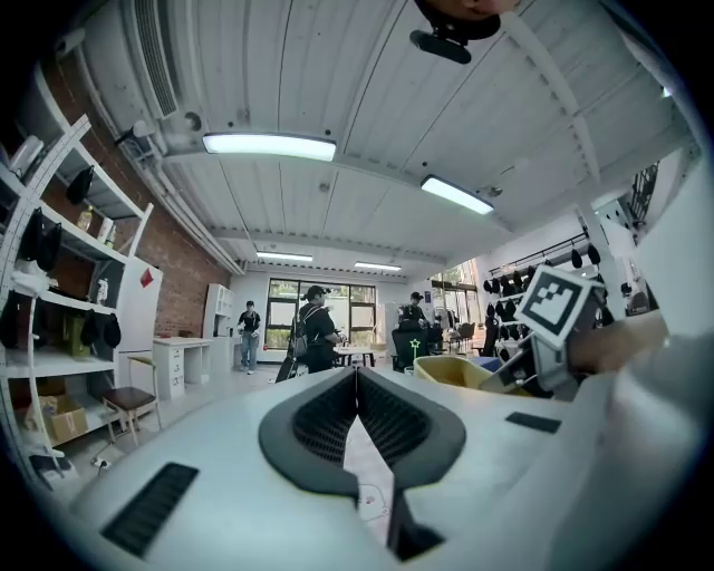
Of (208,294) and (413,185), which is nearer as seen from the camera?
(413,185)

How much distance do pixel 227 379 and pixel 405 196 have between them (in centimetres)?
447.4

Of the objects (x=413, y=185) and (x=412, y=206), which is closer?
(x=413, y=185)

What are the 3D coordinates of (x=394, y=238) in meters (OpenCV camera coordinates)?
(0.811, -1.041, 3.535)

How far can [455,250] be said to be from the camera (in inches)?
157.21

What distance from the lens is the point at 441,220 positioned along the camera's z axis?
2.821 m

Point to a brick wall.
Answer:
(191,280)

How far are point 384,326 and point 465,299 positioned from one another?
10.514 feet

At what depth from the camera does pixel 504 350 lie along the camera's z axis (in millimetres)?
2179

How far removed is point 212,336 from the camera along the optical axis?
2.908 meters

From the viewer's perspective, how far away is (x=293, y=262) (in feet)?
15.627

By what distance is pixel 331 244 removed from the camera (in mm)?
3569

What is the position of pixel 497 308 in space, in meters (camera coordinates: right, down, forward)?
(2.424, 0.388, 2.423)

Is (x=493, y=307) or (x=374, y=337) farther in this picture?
(x=374, y=337)

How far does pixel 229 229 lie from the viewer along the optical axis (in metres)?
2.913

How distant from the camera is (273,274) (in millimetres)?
4752

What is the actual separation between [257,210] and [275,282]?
270.9 centimetres

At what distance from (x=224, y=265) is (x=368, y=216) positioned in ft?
12.827

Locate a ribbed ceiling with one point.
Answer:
[335,67]
